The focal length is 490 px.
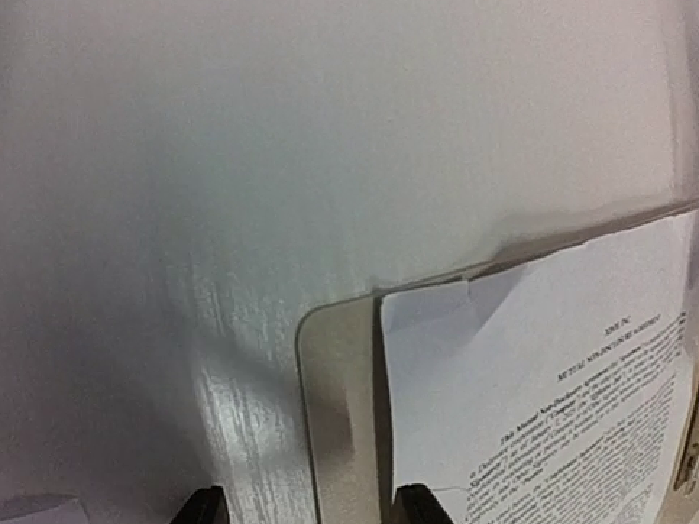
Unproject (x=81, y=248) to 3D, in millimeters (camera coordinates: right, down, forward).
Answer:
(-45, -2, 74)

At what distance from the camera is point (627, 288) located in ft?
0.562

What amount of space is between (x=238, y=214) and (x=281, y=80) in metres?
0.027

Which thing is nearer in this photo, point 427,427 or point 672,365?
point 427,427

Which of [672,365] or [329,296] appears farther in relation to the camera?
[672,365]

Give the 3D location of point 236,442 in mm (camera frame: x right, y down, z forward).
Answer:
(-23, 37, 95)

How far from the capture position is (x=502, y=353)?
134mm

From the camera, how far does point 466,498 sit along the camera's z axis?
137mm

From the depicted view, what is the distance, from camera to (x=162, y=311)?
0.083 metres

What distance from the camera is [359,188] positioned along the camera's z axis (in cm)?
10.1

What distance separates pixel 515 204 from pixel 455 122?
0.031m

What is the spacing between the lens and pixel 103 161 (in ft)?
0.243

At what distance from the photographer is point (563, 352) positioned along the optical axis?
152 millimetres

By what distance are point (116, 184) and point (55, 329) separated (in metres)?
0.027

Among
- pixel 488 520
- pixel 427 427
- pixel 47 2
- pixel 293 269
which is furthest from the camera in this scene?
pixel 488 520

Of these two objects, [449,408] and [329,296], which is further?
[449,408]

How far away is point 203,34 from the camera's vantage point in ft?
0.261

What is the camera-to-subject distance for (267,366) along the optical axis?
3.77 inches

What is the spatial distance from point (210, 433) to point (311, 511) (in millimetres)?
36

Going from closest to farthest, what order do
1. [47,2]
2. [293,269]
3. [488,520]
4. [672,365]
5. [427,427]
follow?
[47,2]
[293,269]
[427,427]
[488,520]
[672,365]

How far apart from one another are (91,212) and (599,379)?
6.96 inches

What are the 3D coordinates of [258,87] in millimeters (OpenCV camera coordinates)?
(-17, -32, 87)

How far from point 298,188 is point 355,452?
2.46 inches
